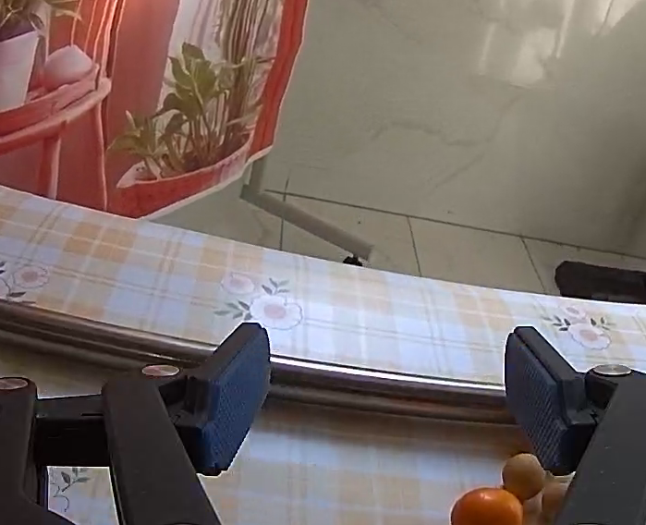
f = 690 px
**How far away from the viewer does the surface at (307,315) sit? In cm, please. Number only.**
51.0

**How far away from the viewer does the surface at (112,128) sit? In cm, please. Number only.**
90.7

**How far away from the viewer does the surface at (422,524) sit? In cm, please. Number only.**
37.6

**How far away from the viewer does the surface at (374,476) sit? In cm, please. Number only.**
39.7

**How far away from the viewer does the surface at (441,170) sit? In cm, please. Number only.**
158.0

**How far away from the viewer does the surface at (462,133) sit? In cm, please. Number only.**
152.8

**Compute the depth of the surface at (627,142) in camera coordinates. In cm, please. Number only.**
155.2

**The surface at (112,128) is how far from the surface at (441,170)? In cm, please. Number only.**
88.0

